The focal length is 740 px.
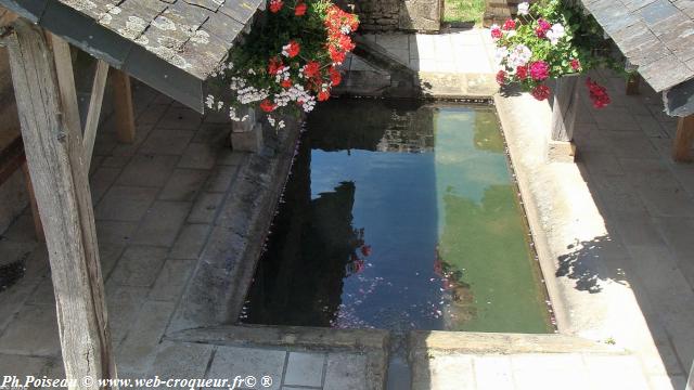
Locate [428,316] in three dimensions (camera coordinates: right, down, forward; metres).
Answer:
(0.69, 1.03, 6.22)

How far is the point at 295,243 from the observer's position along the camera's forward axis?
24.1 feet

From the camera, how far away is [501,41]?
18.7 ft

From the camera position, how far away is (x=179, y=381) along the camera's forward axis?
4.97 metres

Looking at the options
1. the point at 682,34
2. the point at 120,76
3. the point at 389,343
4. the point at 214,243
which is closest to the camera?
the point at 682,34

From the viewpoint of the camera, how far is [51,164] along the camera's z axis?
3230mm

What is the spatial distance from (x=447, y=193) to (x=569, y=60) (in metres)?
2.80

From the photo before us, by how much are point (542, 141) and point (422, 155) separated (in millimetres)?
1440

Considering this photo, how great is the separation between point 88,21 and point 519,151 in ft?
21.5

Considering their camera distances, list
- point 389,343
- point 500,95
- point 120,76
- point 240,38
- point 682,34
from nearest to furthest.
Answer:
1. point 682,34
2. point 240,38
3. point 389,343
4. point 120,76
5. point 500,95

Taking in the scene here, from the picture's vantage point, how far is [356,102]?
1049 centimetres

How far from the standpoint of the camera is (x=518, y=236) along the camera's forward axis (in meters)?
7.32

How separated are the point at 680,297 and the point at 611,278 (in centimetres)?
54

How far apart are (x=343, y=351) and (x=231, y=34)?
2.77 meters

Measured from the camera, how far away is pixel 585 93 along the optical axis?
9.59 metres

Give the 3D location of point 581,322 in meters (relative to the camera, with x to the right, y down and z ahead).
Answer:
(1.81, 0.98, 5.70)

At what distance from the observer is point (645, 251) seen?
21.0 feet

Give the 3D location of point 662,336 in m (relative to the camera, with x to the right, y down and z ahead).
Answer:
(2.31, 1.04, 5.41)

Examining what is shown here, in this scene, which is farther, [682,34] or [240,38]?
[240,38]

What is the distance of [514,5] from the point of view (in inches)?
485

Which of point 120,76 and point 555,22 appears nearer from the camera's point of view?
point 555,22

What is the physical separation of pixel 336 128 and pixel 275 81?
513 cm
